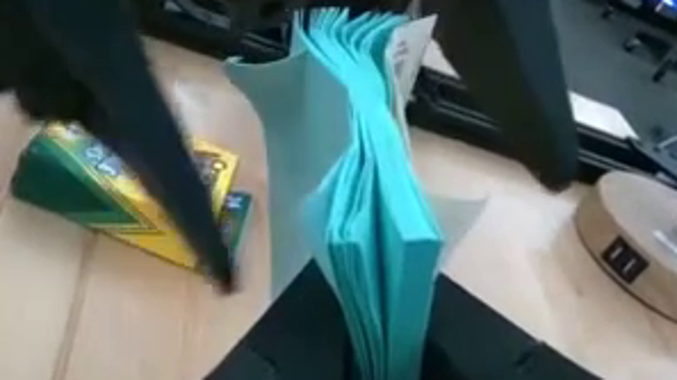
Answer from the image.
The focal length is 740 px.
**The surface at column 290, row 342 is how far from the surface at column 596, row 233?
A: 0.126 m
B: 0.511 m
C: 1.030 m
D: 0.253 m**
B

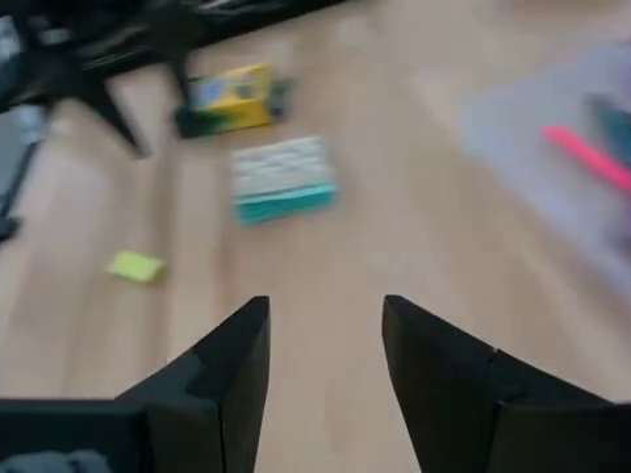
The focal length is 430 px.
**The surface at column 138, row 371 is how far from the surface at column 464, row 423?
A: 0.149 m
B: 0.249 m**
B

